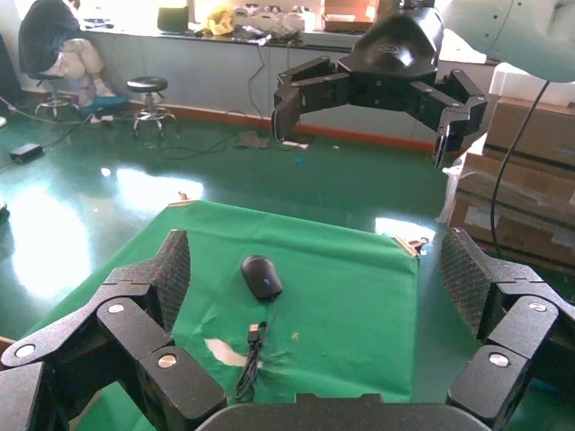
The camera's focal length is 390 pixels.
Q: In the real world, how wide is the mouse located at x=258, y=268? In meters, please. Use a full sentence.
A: Width-wise, the mouse located at x=258, y=268 comes in at 0.054 metres.
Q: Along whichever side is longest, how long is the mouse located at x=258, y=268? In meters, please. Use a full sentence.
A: The true length of the mouse located at x=258, y=268, not its pixel size, is 0.085 metres.
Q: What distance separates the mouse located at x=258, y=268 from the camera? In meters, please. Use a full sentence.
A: The camera is separated from the mouse located at x=258, y=268 by 0.687 metres.
